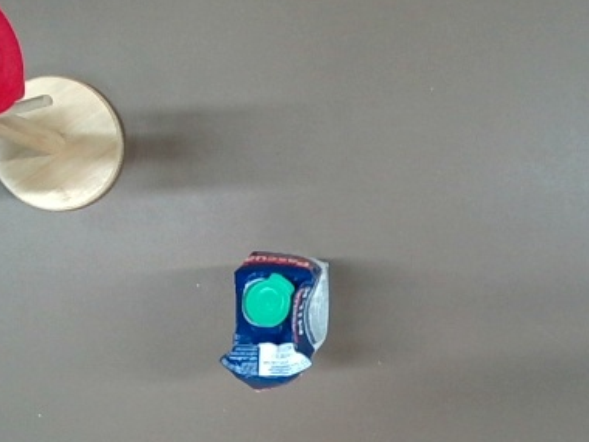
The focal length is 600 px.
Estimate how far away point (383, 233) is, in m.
0.590
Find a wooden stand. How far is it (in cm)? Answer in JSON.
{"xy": [68, 177], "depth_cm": 56.9}
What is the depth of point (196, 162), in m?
0.580
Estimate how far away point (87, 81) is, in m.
0.571
